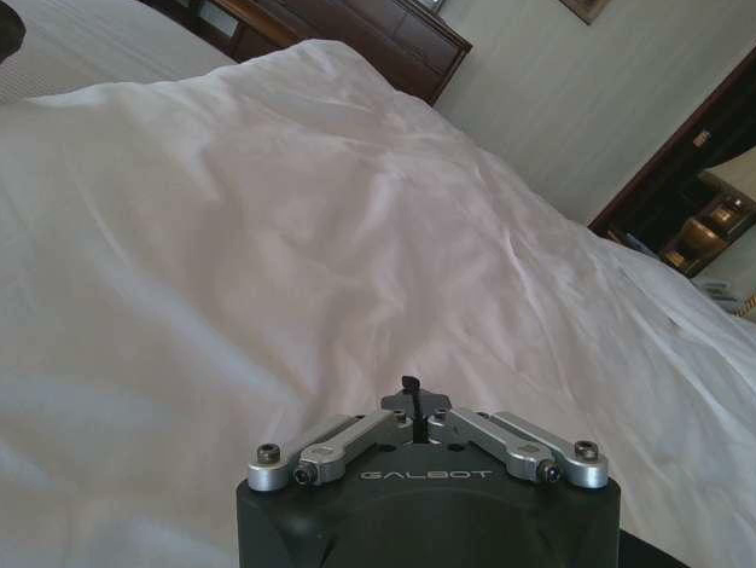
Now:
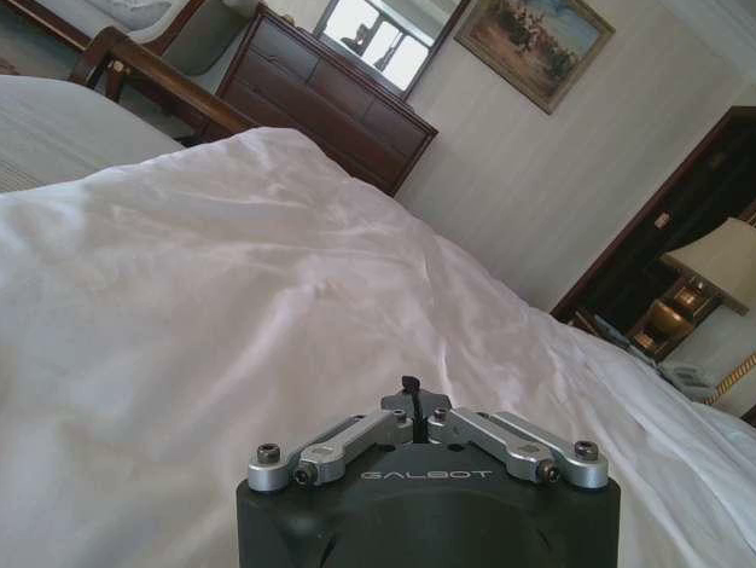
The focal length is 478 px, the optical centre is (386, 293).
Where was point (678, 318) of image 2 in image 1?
[712, 236]
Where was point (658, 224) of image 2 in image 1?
[697, 142]
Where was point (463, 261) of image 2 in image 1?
[506, 172]
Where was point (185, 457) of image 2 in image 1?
[354, 273]
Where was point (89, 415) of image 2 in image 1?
[292, 235]
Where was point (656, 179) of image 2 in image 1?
[699, 93]
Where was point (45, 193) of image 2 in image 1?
[194, 82]
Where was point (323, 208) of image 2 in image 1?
[384, 114]
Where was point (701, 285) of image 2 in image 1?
[738, 202]
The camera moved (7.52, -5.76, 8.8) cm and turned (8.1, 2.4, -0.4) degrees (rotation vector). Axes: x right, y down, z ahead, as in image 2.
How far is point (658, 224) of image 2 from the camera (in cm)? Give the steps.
Match in image 1: (697, 142)
Lens distortion: small
With the camera's turn undone = (697, 142) rotated by (-8.1, -2.4, 0.4) degrees = (661, 218)
Parallax in y = 218 - 224 = -6 px, too small to triangulate
Estimated depth ≈ 327.1 cm
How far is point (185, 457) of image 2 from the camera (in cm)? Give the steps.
Match in image 1: (354, 273)
Lens distortion: small
With the camera's turn undone = (354, 273) rotated by (-8.1, -2.4, 0.4) degrees = (334, 341)
Parallax in x = 334 - 185 = 149 px
Pixels from centre = 334 - 386 = -52 px
Depth = (focal length × move right - pixels from centre × move ahead) / parallax = (478 × 7.52 - (-52) × 8.8) / 149 = (3594.56 - (-457.6)) / 149 = 4052.16 / 149 = 27.2 cm
